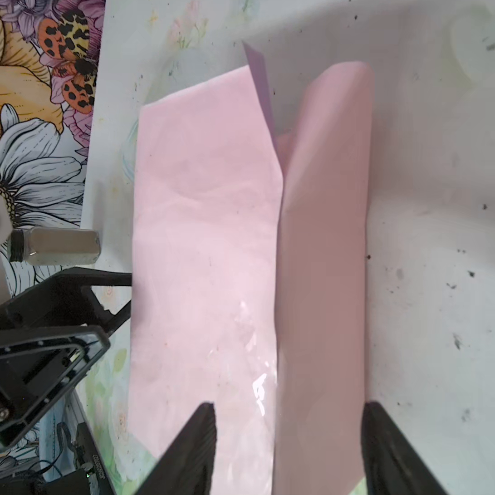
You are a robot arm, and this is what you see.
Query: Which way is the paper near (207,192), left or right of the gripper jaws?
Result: Relative to the end effector, the paper near (207,192) falls on the left.
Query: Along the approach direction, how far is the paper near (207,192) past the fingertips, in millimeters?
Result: Depth-wise, along the approach, the paper near (207,192) lies in front of the fingers by 78 millimeters.
